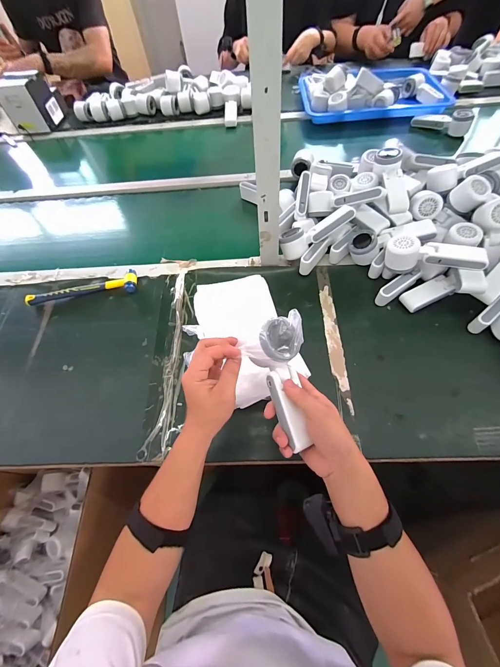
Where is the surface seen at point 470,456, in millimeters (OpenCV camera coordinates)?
(352, 197, 461)

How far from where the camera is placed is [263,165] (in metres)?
0.461

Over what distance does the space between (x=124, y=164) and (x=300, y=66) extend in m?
1.108

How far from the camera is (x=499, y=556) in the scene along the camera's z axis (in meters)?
0.541

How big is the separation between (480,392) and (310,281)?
1.216 ft

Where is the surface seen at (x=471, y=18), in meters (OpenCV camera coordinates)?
(1.019, -1.444, 1.325)

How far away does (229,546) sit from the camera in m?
0.546

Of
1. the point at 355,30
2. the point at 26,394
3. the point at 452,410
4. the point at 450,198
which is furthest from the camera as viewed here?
the point at 355,30

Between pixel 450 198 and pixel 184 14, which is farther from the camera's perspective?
pixel 184 14

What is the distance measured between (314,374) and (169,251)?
47.0 centimetres

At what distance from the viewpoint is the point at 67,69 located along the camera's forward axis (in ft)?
3.732

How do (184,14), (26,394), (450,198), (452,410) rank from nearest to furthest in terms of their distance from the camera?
(452,410), (26,394), (450,198), (184,14)

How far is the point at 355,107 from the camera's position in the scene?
96.9cm

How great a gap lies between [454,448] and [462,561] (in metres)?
0.307

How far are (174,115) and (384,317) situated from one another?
3.450ft

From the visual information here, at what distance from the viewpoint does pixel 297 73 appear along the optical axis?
117.9 centimetres

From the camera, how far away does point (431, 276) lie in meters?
0.584

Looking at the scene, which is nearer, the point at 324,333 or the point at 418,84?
the point at 324,333

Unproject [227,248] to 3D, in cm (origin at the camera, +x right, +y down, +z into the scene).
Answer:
(-5.7, -21.4, 72.5)

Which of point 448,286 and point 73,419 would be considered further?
point 448,286

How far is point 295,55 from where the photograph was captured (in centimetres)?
112.5

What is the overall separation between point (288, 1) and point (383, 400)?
1635 mm

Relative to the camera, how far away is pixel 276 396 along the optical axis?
0.368 metres
